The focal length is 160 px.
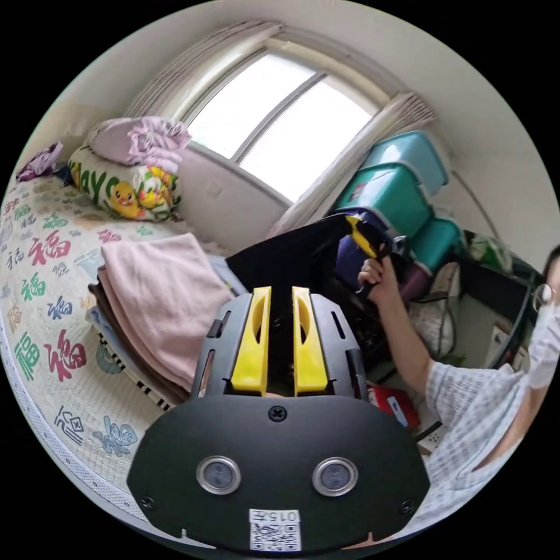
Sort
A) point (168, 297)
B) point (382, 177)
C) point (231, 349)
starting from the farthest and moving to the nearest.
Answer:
point (382, 177) > point (168, 297) > point (231, 349)

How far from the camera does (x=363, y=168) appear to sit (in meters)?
0.831

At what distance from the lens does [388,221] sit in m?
0.646

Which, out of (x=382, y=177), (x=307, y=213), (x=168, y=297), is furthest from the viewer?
(x=307, y=213)

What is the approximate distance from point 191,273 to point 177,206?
1080 millimetres

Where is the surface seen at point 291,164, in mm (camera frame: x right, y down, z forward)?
(77, -1035, 1189)

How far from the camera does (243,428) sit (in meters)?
0.040

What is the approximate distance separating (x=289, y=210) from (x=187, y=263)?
81.9 centimetres

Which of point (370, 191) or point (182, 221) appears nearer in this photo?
point (370, 191)

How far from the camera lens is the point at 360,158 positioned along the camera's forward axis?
865 mm

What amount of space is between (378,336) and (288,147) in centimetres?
158.4

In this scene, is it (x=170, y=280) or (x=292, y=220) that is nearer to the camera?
(x=170, y=280)

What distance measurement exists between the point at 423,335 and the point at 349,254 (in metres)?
0.522

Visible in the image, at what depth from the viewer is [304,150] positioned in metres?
1.139

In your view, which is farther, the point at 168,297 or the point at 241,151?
the point at 241,151

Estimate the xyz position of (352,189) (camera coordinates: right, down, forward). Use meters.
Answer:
(0.431, -0.590, 0.863)

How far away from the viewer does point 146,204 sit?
2.198ft

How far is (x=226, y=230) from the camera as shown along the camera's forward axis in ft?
3.876

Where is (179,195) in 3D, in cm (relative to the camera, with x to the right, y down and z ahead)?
(-80.2, -70.4, 102.0)

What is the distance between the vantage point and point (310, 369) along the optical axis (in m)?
0.067

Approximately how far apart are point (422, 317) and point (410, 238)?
0.414 metres

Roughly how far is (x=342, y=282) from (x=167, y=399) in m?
0.735

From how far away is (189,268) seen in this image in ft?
1.307
